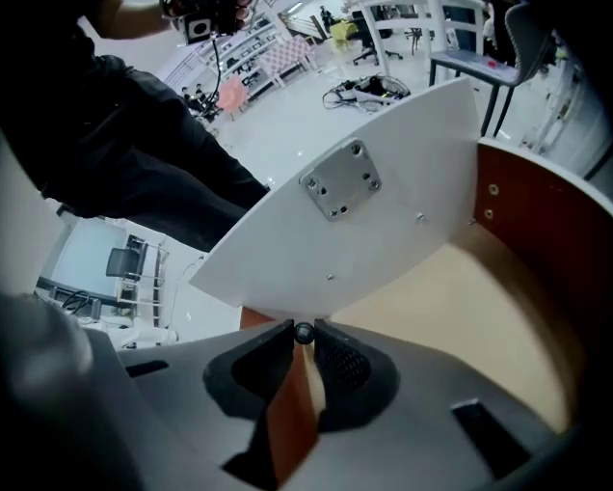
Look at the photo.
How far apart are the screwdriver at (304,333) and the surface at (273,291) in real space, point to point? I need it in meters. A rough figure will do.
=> Approx. 0.04 m.
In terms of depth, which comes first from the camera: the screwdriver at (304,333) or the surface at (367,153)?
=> The surface at (367,153).
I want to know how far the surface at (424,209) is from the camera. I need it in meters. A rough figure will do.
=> Approx. 0.10 m.
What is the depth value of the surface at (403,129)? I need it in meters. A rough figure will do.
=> Approx. 0.06 m.
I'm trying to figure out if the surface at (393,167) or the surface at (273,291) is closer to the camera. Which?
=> The surface at (393,167).
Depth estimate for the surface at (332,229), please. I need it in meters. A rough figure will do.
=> Approx. 0.10 m.
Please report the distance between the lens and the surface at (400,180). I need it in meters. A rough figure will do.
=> Approx. 0.08 m.
